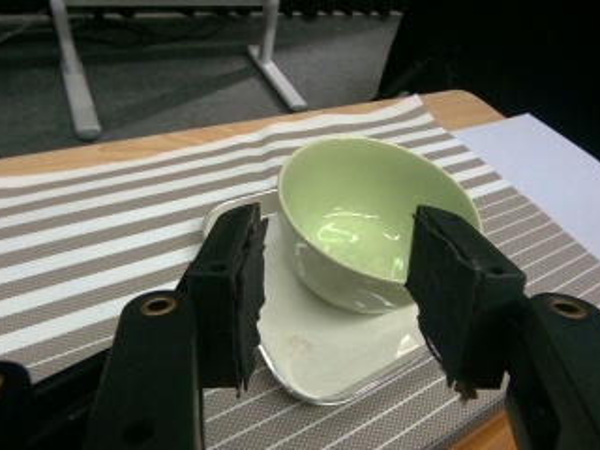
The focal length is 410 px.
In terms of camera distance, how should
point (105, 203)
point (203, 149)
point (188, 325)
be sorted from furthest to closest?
point (203, 149) → point (105, 203) → point (188, 325)

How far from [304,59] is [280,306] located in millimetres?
1803

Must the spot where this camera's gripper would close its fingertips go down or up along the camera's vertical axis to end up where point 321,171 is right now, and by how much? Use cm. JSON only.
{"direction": "up", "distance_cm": 4.3}

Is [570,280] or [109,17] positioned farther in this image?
[109,17]

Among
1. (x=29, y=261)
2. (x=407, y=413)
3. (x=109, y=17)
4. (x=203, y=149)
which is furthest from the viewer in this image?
(x=109, y=17)

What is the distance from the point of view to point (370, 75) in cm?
186.5

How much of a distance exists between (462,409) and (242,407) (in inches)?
4.88

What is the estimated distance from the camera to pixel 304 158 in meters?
0.259

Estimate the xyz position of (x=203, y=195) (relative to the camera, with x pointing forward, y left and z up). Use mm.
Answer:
(308, 73, 22)

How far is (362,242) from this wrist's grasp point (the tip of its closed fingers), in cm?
18.7

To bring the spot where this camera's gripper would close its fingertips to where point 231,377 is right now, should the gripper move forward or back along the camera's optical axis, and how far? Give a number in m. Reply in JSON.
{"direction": "back", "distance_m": 0.037}

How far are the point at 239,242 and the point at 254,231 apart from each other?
0.010m

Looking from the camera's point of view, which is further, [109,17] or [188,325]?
[109,17]

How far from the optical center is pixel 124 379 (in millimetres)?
55

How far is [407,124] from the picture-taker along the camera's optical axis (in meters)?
0.432

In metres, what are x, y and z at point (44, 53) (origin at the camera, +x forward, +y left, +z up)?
(1.513, 0.958, 0.642)

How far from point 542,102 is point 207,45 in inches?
53.62

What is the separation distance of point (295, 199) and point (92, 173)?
0.548 feet

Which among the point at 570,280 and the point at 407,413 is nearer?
the point at 407,413

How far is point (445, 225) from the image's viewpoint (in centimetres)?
9.3

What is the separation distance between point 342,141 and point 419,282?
188mm

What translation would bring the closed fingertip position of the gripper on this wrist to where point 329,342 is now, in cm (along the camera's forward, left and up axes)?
(12.8, -0.8, -6.2)

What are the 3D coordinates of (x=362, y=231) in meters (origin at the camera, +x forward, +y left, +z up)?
(0.299, -0.046, -0.005)

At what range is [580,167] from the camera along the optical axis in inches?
17.25

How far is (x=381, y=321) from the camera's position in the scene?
0.258 metres

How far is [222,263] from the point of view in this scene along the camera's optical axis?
7.6 centimetres

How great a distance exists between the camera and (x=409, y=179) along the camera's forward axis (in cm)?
28.0
